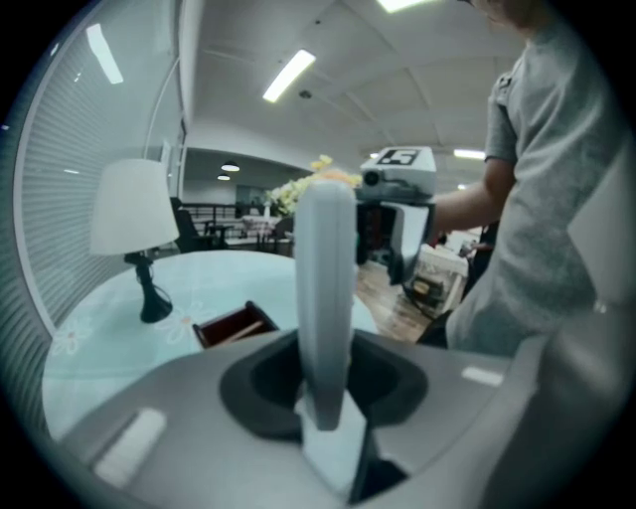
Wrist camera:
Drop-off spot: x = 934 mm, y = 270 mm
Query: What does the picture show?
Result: A fisheye view of a gripper over a round table with a lamp and a small dark reddish-brown box, with a person in a grey T-shirt standing nearby in an office.
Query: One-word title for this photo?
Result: Workspace
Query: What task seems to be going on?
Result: Using hand-held grippers at a table
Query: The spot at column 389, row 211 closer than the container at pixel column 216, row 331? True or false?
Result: true
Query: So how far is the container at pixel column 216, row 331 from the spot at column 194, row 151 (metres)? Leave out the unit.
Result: 4.47
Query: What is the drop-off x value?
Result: The drop-off x value is 934 mm.
